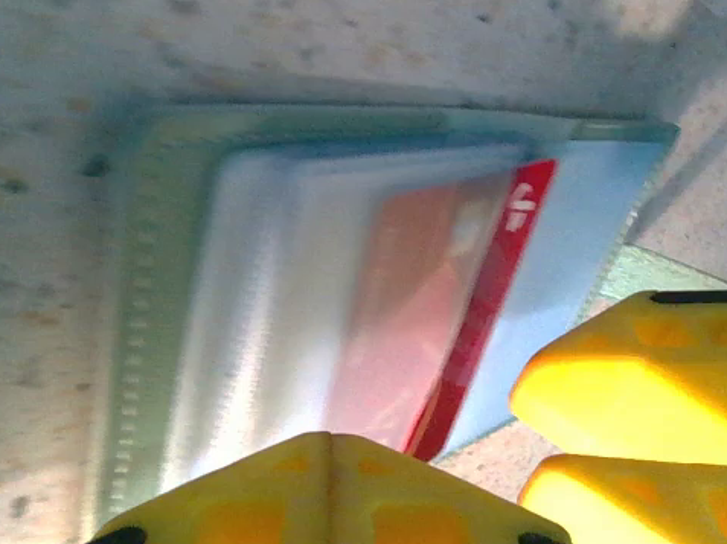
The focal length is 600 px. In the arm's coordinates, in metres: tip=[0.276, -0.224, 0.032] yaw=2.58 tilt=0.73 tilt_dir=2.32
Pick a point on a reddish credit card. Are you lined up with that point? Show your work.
Reddish credit card: pixel (532, 180)
Spot straight below the gripper: (291, 426)
Gap right in the image ≈ 0.061 m
Gap up in the image ≈ 0.024 m
Image right, in the arm's axes = (cos(yaw), sin(yaw)) = (cos(2.58), sin(2.58)) = (-0.846, 0.533)
Image up, in the arm's axes = (-sin(yaw), cos(yaw)) = (-0.533, -0.846)
Move = gap right × image right + gap up × image up = 0.061 × (-0.846, 0.533) + 0.024 × (-0.533, -0.846) = (-0.064, 0.012) m
Target = tip + move = (0.276, -0.224) + (-0.064, 0.012) = (0.212, -0.212) m
Distance to move = √((-0.064)² + 0.012²) = 0.065 m
Lined up (within 0.02 m)? 0.065 ≥ 0.02, so no
